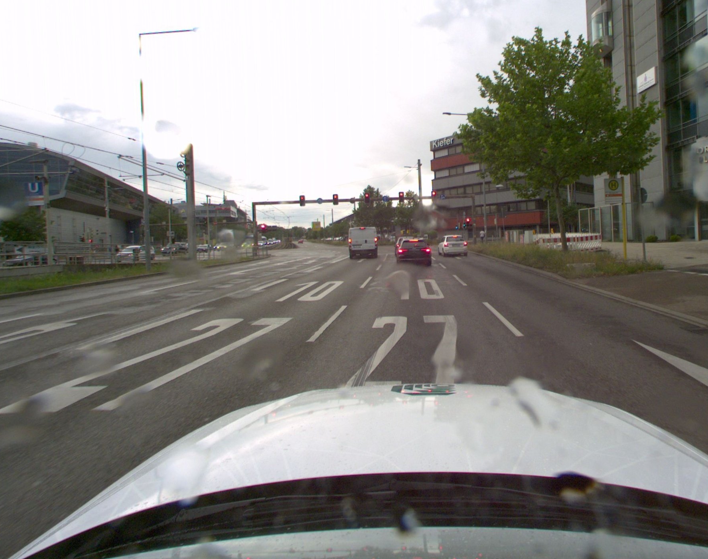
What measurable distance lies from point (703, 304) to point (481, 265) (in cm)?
1114

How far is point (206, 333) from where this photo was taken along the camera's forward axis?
22.2ft

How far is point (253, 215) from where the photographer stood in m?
39.8

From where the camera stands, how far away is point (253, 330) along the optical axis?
6951 mm

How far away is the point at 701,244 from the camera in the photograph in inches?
719

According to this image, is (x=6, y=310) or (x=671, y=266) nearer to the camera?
(x=6, y=310)

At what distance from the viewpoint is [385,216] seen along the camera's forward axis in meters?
71.6

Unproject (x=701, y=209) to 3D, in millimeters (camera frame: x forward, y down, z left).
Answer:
(21547, -4305, -22572)

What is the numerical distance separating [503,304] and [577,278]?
5.02 meters

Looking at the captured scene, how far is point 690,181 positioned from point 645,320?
2918 cm

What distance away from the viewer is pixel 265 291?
39.1 feet

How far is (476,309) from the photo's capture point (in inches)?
304

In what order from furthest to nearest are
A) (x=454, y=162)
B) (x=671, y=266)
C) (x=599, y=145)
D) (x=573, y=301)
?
(x=454, y=162) > (x=599, y=145) > (x=671, y=266) > (x=573, y=301)

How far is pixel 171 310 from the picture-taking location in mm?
9302

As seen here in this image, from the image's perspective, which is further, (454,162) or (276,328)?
(454,162)

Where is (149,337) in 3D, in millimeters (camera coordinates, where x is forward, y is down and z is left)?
(6876, 863, 3133)

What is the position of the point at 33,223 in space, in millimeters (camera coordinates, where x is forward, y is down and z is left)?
(63248, -8371, 44864)

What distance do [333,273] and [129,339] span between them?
10279 millimetres

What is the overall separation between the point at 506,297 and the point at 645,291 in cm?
337

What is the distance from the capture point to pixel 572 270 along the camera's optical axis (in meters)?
12.2

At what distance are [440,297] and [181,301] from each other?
643 cm

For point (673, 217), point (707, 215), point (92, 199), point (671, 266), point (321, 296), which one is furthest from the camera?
point (92, 199)

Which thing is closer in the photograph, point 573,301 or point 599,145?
point 573,301
